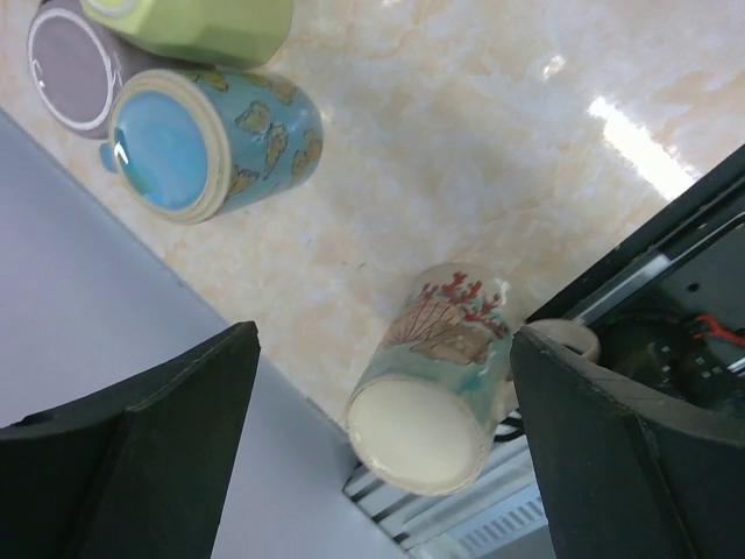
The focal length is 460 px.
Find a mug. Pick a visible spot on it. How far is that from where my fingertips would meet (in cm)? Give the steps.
Where the fingertips would meet: pixel (381, 338), depth ~ 14.9 cm
Mug: pixel (205, 142), depth ~ 23.5 cm
Forward = object depth - fingertip depth = 23.5 - 14.9 = 8.6 cm
Right of the fingertips ~ -9.1 cm
Down from the fingertips ~ -9.1 cm
Total distance = sqrt(forward**2 + right**2 + down**2) = sqrt(8.6**2 + (-9.1)**2 + (-9.1)**2) = 15.5 cm
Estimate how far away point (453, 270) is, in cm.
31.9
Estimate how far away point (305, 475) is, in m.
0.450
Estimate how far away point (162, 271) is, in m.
0.505
